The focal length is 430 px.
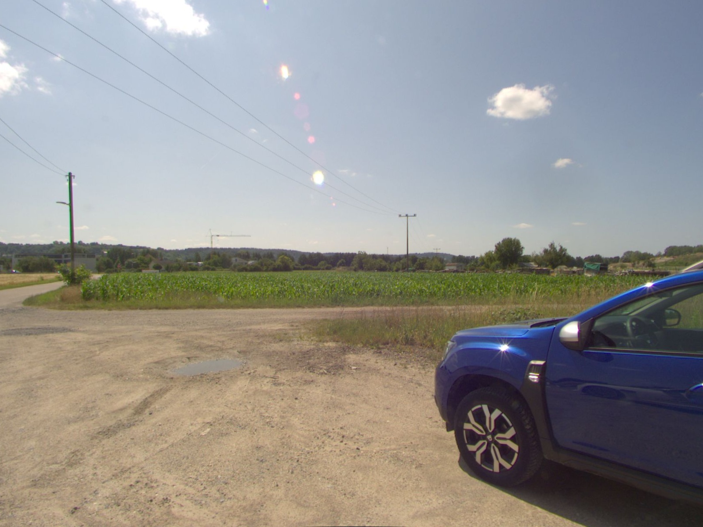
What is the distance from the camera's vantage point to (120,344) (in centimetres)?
884

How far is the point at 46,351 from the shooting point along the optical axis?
792 cm

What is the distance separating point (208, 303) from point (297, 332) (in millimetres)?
6950

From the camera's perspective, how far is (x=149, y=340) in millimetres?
9188

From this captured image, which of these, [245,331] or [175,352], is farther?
[245,331]

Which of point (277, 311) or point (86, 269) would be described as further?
point (86, 269)

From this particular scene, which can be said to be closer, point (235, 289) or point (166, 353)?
point (166, 353)

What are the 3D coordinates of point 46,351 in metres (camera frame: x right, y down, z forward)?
(-5.71, 1.58, 8.10)

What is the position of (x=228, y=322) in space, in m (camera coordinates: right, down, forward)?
(-3.55, 1.63, 12.38)

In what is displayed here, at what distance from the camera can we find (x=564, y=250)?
79115 mm

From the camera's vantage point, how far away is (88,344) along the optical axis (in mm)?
8732

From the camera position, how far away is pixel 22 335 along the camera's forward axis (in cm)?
974

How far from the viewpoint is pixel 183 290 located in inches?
850

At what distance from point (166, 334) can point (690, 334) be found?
31.6 ft

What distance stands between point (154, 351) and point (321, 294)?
10644 millimetres

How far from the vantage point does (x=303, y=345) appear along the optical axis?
8889 mm

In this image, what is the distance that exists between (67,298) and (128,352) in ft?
41.0

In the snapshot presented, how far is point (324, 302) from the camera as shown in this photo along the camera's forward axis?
17223 millimetres

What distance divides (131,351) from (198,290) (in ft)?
46.3

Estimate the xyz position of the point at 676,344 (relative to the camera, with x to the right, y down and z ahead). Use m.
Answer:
(2.73, 0.66, 3.60)

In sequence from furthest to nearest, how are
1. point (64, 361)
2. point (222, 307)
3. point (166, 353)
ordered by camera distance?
point (222, 307)
point (166, 353)
point (64, 361)

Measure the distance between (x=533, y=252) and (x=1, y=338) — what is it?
260 ft

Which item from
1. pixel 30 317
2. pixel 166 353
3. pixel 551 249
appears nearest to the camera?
pixel 166 353
